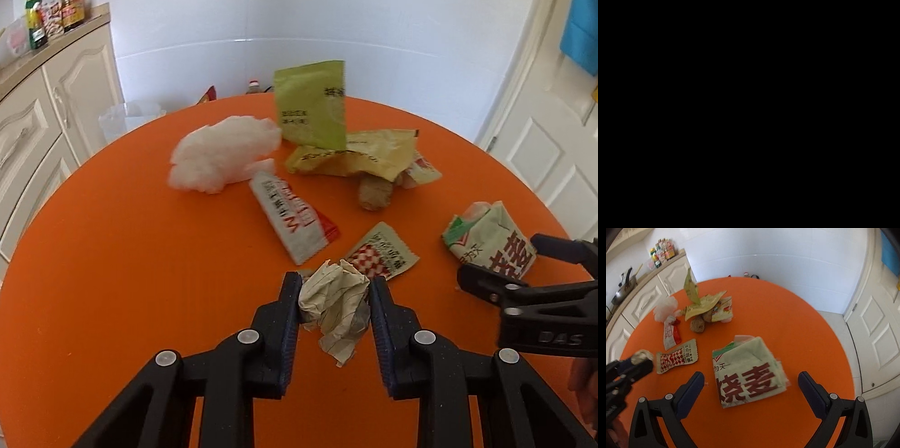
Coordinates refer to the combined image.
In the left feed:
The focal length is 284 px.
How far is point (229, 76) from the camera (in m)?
0.846
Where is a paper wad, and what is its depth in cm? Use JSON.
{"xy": [332, 302], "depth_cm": 11.0}
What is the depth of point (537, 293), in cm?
11.1
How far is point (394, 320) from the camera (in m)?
0.083
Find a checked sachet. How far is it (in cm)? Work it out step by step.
Pixel: (380, 254)
Endpoints: (363, 236), (397, 275)
Size in the image = √((397 − 363)² + (275 − 236)²) = 52 px
Actual size ≈ 3.6 cm
Depth = focal length × actual size ÷ size in the image = 284 × 3.6 ÷ 52 = 19.7 cm
